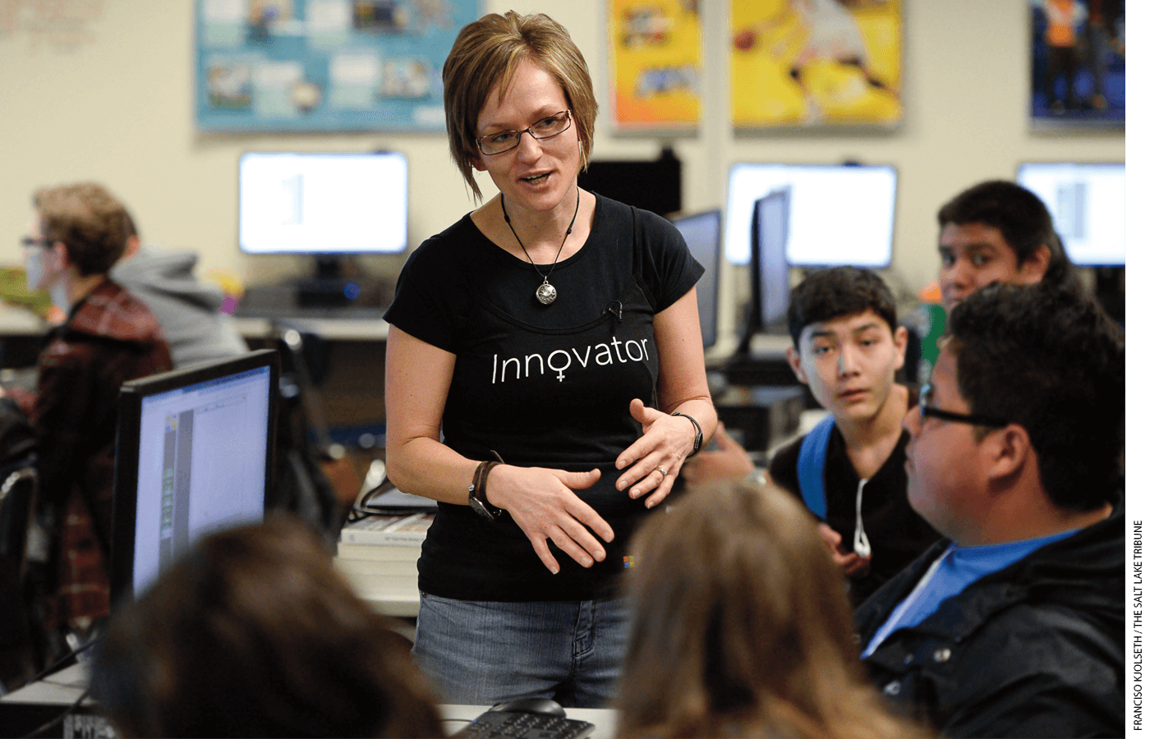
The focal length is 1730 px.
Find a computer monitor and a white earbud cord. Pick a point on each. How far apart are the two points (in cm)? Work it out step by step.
Computer monitor: pixel (189, 460), depth ≈ 246.3 cm
White earbud cord: pixel (858, 524), depth ≈ 308.1 cm
Gap in the image plane ≈ 106.4 cm
Depth gap = 308.1 - 246.3 = 61.8 cm
Total distance = sqrt(gap in the image plane^2 + depth gap^2) = sqrt(106.4^2 + 61.8^2) = 123.0 cm
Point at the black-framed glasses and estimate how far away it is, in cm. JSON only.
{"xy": [532, 129], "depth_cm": 252.9}
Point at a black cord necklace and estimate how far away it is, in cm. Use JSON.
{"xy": [546, 286], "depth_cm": 257.4}
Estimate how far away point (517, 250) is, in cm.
261.0
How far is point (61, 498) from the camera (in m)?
4.063
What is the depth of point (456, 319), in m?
2.547
